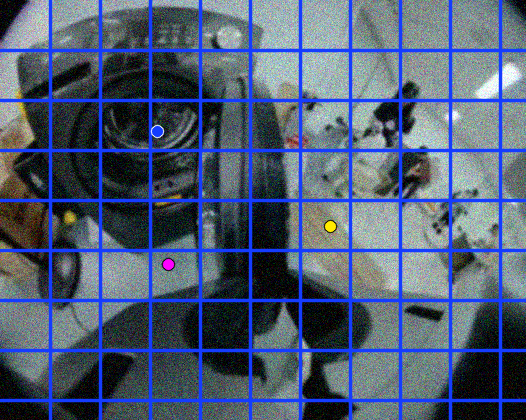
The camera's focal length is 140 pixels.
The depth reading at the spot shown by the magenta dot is 57.3 centimeters.
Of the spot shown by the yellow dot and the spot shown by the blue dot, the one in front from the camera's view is the spot shown by the blue dot.
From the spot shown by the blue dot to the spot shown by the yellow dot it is 143.7 centimeters.
